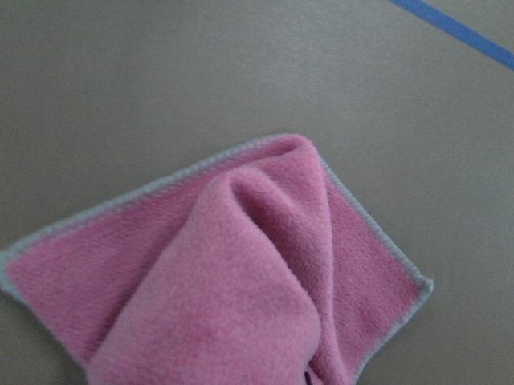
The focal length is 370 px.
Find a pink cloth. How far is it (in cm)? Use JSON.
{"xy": [243, 272], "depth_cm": 14.1}
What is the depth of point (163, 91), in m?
0.168
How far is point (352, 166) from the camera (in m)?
0.192
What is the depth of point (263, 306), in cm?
14.0
